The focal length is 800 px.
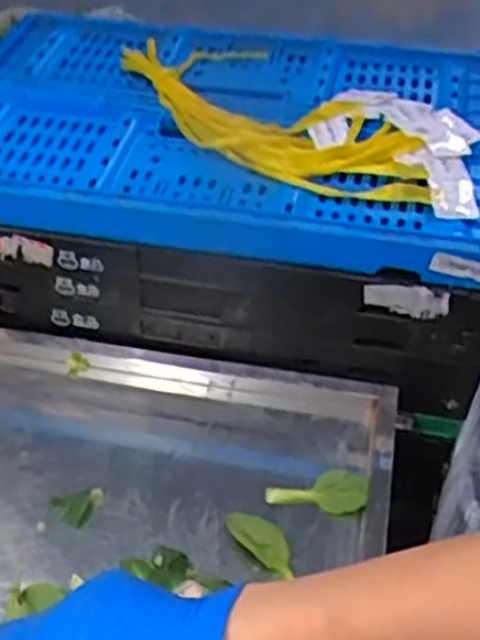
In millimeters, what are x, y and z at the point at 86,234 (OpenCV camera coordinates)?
(-140, -78, 736)

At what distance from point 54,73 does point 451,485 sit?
59.7 centimetres

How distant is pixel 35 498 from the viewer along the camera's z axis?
69.0cm

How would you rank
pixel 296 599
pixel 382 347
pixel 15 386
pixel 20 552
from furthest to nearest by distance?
pixel 15 386
pixel 382 347
pixel 20 552
pixel 296 599

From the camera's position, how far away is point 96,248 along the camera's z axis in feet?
2.435

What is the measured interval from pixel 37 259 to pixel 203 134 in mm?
196

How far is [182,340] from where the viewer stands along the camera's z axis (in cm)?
79.5

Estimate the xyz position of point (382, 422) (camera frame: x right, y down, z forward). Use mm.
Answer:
(137, 99, 777)

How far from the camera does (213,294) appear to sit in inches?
29.45

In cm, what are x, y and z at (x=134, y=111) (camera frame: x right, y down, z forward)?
(-10.6, -20.7, 82.1)

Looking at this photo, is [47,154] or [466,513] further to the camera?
[47,154]

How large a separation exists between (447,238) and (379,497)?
0.226m

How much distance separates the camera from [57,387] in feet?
2.779

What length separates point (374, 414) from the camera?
0.768m

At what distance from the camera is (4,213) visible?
2.421 ft

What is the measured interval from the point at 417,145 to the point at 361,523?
1.121 feet

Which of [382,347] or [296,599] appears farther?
[382,347]

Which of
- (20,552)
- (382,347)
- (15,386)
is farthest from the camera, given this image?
(15,386)

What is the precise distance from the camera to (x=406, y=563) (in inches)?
15.48

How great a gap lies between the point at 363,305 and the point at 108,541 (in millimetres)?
304

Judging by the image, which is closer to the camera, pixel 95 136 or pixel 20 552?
pixel 20 552

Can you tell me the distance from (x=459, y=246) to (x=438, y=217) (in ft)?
0.114

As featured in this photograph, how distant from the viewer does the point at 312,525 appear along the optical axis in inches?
26.65
